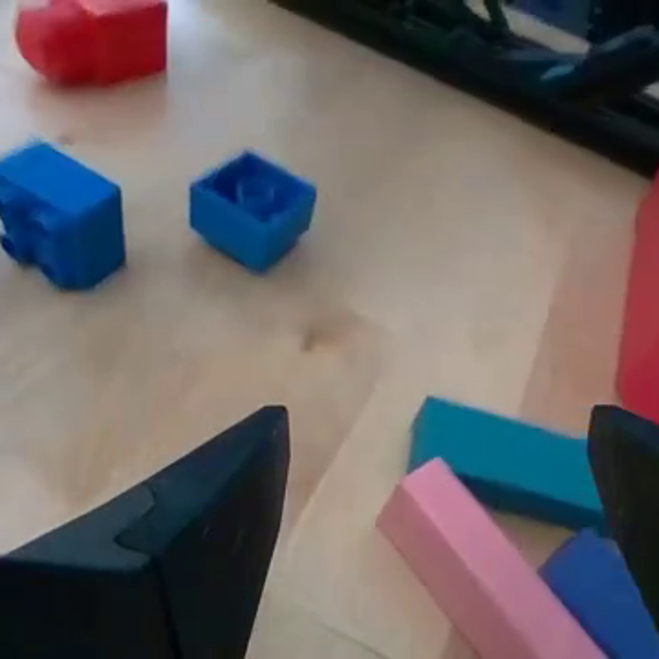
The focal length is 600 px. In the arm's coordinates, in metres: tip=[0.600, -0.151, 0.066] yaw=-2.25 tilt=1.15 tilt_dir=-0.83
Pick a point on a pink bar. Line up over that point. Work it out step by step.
Pink bar: pixel (491, 594)
Spot straight below the gripper: (345, 571)
Gap right in the picture ≈ 0.029 m
Gap up in the picture ≈ -0.010 m
Picture right, in the arm's axes = (cos(yaw), sin(yaw)) = (cos(-2.25), sin(-2.25)) = (-0.628, -0.778)
Picture up, in the arm's axes = (-sin(yaw), cos(yaw)) = (0.778, -0.628)
Move = gap right × picture right + gap up × picture up = 0.029 × (-0.628, -0.778) + (-0.010) × (0.778, -0.628) = (-0.026, -0.016) m
New position = tip + move = (0.600, -0.151) + (-0.026, -0.016) = (0.574, -0.167) m
Distance to move = √((-0.026)² + (-0.016)²) = 0.031 m
Lined up before moving (within 0.02 m)? 0.031 ≥ 0.02, so no
